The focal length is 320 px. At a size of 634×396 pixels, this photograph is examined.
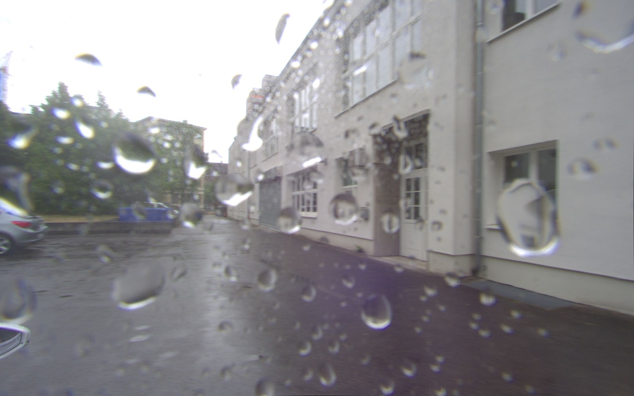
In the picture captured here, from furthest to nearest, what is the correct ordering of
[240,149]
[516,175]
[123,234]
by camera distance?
[240,149] → [123,234] → [516,175]

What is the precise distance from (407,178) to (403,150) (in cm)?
84

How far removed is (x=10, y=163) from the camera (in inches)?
1259

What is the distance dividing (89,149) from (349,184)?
20526mm

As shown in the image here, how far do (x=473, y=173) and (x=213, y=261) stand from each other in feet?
22.2

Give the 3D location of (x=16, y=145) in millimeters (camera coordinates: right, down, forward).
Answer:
(-28525, -5329, 30733)

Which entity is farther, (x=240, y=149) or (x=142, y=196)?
(x=240, y=149)

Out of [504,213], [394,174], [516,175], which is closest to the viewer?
[504,213]

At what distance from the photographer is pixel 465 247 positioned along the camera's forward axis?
6690 millimetres

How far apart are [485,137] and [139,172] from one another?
2414cm

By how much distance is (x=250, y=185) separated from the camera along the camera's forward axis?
1129 inches

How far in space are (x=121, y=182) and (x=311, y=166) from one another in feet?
51.5

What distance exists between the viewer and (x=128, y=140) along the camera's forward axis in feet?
76.4

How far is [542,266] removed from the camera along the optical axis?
18.2 feet

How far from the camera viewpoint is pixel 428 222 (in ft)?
28.1

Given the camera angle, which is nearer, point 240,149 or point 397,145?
point 397,145

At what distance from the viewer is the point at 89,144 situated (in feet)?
70.7

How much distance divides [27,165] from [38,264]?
31960mm

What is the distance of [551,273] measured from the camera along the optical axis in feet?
17.8

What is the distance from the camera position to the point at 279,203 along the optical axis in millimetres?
19576

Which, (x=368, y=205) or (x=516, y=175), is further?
(x=516, y=175)

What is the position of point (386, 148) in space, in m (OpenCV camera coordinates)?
(2.02, -1.56, 9.50)

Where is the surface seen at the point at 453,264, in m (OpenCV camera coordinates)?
(2.80, 1.19, 6.66)
